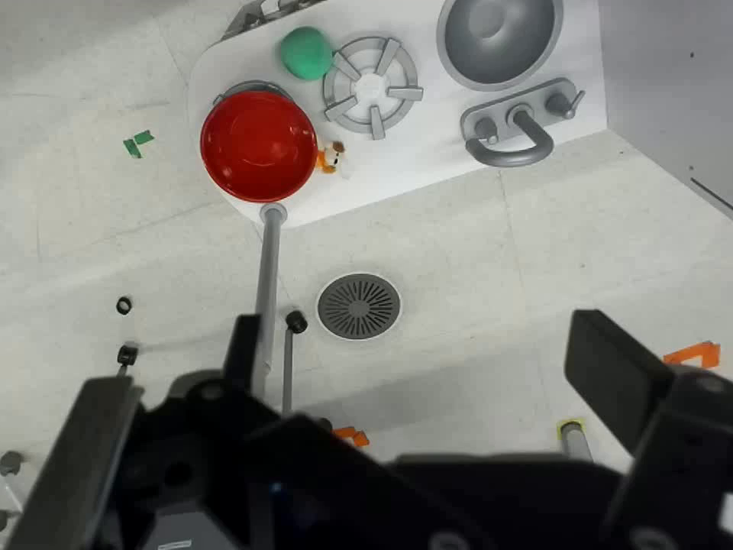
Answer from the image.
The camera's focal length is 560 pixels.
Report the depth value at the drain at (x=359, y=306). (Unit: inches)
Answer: Its depth is about 61.0 in.
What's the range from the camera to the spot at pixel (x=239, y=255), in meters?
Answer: Its depth is about 1.433 m.
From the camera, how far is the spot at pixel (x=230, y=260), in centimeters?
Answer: Its depth is about 144.0 cm.
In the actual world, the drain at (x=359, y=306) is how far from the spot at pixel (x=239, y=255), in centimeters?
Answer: 35.8 cm
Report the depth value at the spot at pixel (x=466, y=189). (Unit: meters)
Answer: Looks like 1.377 m.
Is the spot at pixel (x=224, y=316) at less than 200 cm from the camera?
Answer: yes
